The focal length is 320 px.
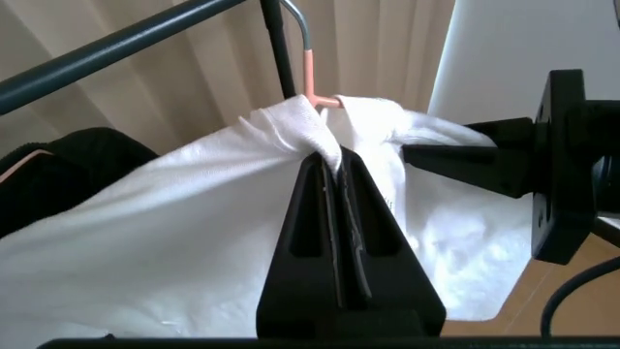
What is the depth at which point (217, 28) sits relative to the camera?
638 mm

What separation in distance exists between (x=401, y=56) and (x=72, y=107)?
0.903 metres

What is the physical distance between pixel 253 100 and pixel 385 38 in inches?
17.19

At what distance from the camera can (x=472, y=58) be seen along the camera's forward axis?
114.2cm

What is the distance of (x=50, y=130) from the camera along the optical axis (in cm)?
58.0

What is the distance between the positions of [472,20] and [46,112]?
1.208 metres

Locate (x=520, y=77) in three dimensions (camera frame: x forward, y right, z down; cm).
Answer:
(104.8, 70.8, -32.5)

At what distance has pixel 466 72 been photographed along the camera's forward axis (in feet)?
3.907

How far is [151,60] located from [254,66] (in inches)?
8.84

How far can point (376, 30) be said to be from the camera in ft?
2.893

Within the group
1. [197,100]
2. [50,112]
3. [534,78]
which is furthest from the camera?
[534,78]

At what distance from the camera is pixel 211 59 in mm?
674

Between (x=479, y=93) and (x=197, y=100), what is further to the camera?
(x=479, y=93)

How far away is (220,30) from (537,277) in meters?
1.358

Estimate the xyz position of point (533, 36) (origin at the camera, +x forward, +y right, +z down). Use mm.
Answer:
(946, 677, -416)

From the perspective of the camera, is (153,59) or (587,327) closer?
(153,59)

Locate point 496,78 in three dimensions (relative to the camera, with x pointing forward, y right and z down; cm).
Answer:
(111.1, 66.4, -34.1)

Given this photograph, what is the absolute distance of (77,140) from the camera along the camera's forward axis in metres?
0.418

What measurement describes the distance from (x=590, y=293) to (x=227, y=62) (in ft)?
4.643

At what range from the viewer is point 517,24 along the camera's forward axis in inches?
37.64

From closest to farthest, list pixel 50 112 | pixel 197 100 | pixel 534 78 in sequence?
pixel 50 112 → pixel 197 100 → pixel 534 78

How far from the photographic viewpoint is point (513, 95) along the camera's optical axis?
3.618 feet

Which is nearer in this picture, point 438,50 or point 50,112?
point 50,112
